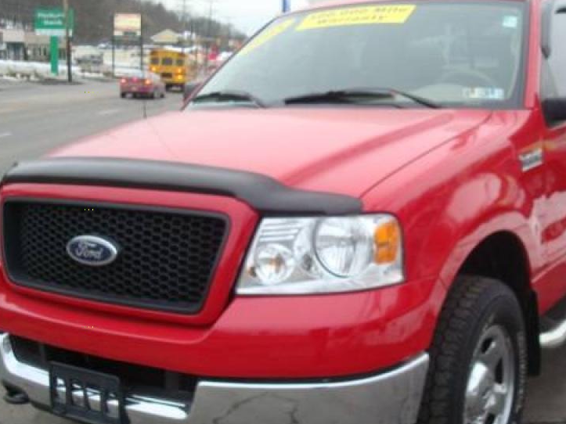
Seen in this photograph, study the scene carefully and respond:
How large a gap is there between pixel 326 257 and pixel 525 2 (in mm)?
2111

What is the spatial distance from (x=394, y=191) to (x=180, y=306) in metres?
0.73

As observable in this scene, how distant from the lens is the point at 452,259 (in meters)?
2.52

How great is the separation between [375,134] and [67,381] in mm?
1346

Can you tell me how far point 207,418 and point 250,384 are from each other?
17 cm

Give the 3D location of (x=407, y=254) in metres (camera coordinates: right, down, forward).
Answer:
(0.37, 0.13, 2.34)

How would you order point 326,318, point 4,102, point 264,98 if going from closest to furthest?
point 326,318 < point 264,98 < point 4,102

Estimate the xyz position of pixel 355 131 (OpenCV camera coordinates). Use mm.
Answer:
(267, -294, 2908)

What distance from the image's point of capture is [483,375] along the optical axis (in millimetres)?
2776

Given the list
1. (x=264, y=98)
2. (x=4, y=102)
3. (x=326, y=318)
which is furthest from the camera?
(x=4, y=102)

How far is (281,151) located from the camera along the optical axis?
8.78 feet

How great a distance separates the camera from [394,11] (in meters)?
3.97

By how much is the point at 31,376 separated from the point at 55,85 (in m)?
54.8

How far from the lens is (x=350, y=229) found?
230 centimetres

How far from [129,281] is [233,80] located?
1839mm

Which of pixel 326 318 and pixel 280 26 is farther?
pixel 280 26

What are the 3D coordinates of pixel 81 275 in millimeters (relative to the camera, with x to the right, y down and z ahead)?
(-656, 209, 2631)

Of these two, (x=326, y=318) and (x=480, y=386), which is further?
(x=480, y=386)

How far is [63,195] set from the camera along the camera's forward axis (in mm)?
2640

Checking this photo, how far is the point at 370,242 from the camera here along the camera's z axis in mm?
2298

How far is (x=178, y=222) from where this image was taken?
241 centimetres

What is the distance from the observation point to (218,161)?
101 inches

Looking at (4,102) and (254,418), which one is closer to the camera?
(254,418)
